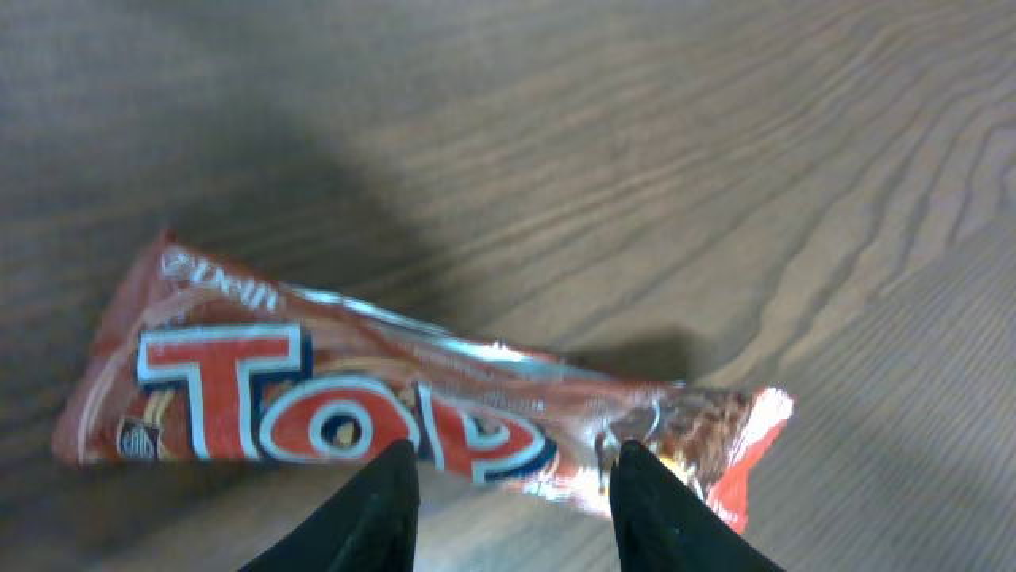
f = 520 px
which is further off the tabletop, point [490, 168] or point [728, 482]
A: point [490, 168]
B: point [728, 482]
B: point [728, 482]
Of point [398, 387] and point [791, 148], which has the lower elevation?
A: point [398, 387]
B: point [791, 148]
B: point [791, 148]
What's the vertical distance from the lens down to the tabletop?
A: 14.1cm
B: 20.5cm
A: 14.1cm
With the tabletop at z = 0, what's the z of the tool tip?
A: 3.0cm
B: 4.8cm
B: 4.8cm
